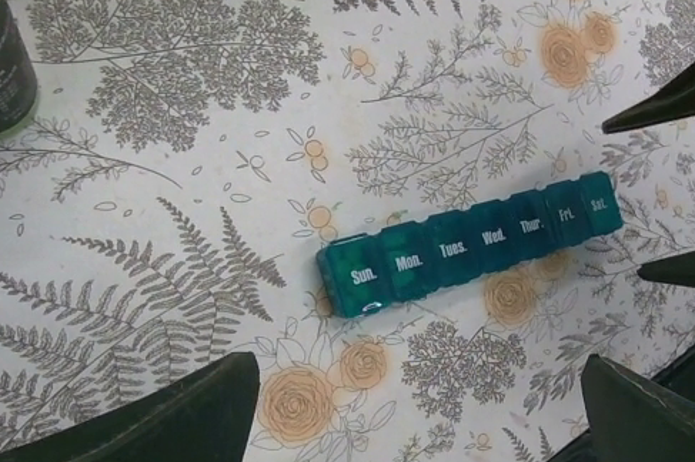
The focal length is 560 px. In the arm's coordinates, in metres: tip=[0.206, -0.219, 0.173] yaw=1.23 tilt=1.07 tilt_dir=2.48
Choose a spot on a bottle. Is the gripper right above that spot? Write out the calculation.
Bottle: pixel (6, 70)
Going straight down, the gripper lands at: (274, 362)
Offset right in the picture ≈ -0.111 m
Offset up in the picture ≈ 0.102 m
Picture right, in the arm's axes = (cos(yaw), sin(yaw)) = (cos(1.23), sin(1.23)) = (0.334, 0.942)
Picture up, in the arm's axes = (-sin(yaw), cos(yaw)) = (-0.942, 0.334)
Move = offset right · picture right + offset up · picture up = -0.111 · (0.334, 0.942) + 0.102 · (-0.942, 0.334) = (-0.133, -0.070) m
Goal = tip + move = (0.206, -0.219) + (-0.133, -0.070) = (0.073, -0.289) m
Length of the move = √((-0.133)² + (-0.070)²) = 0.150 m
Lined up (within 0.02 m)? 0.150 ≥ 0.02, so no
